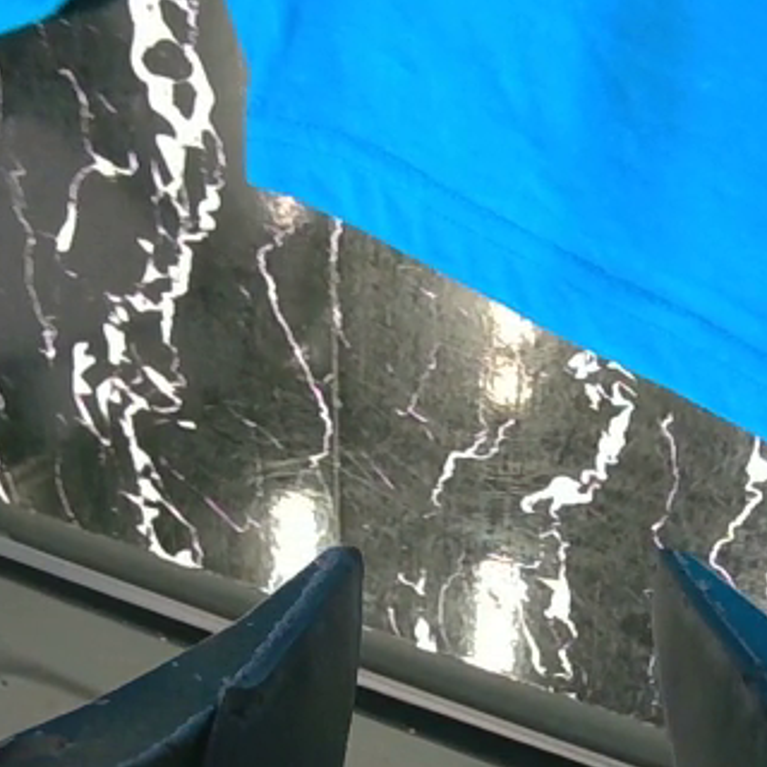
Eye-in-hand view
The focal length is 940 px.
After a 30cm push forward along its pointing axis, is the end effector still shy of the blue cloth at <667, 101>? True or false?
false

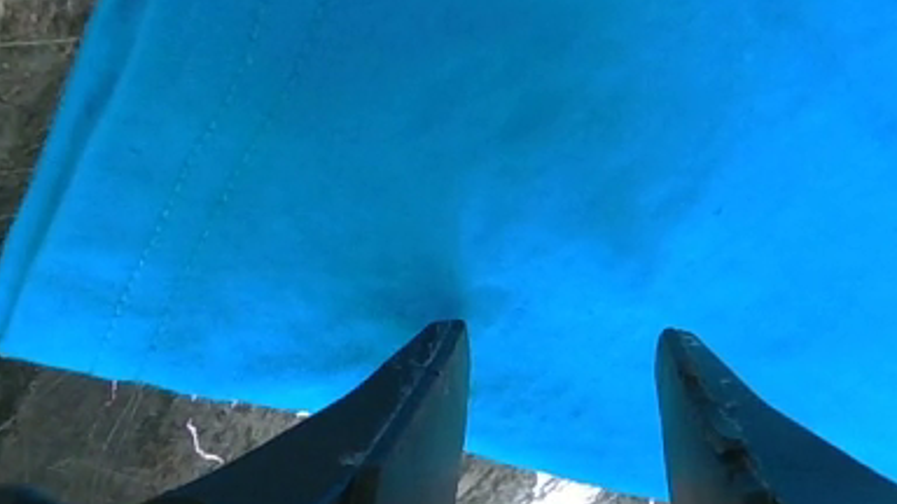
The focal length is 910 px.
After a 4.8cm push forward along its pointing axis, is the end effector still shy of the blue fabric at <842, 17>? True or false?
false

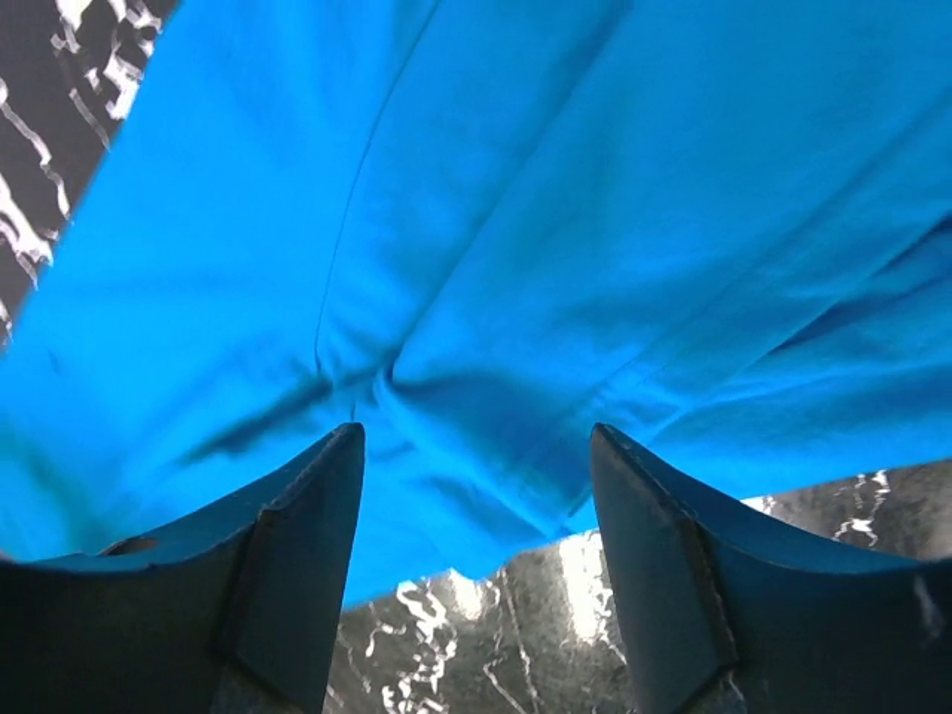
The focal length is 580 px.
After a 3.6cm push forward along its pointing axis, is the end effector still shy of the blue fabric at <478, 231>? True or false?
true

